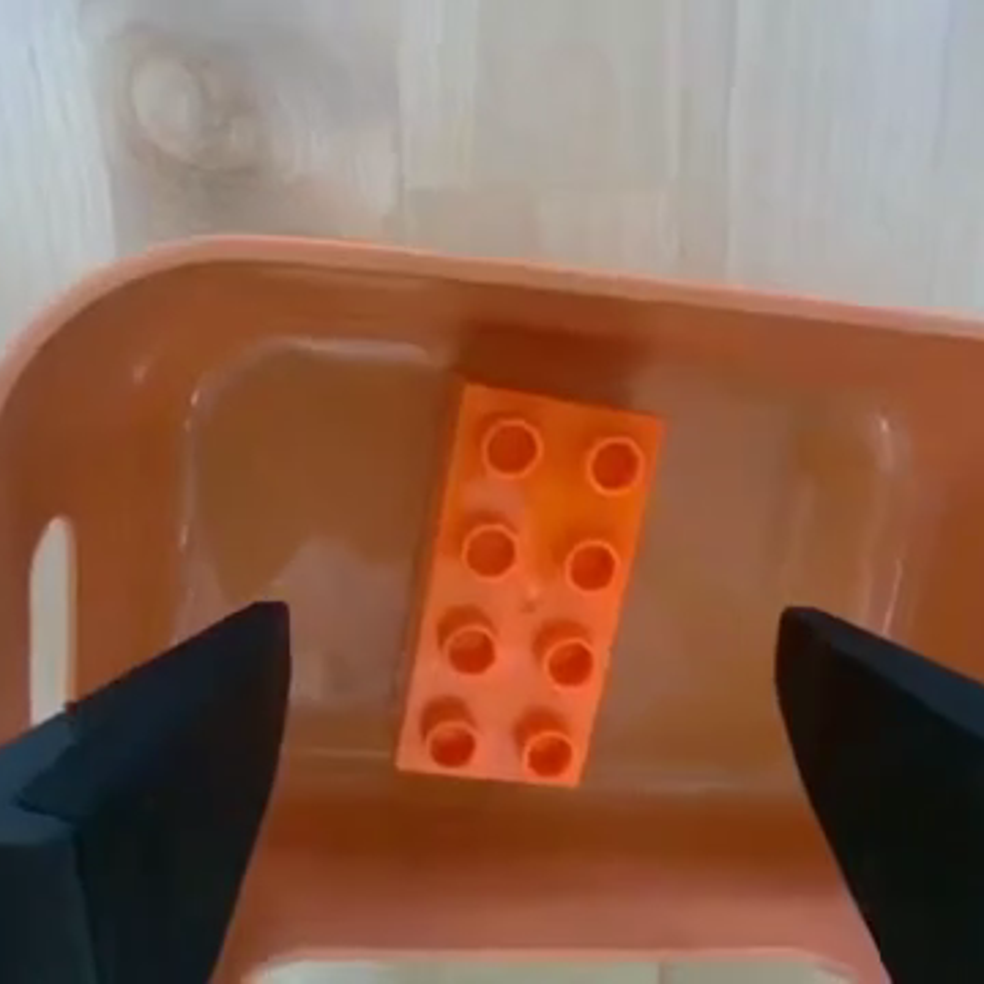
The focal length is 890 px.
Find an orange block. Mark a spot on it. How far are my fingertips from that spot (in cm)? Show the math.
Where the fingertips would meet: pixel (533, 655), depth ≈ 11.0 cm
Orange block: pixel (548, 455), depth ≈ 13.0 cm
Forward = object depth − fingertip depth = 13.0 − 11.0 = 2.0 cm
Right of the fingertips ≈ 0.4 cm
Down from the fingertips ≈ -2.6 cm
Straight-line distance = √(forward² + right² + down²) = √(2.0² + 0.4² + (-2.6)²) = 3.3 cm
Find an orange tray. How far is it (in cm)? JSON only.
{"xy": [930, 468], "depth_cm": 16.5}
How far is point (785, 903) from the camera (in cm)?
14.6
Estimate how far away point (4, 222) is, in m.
0.141
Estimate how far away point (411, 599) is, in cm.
15.3
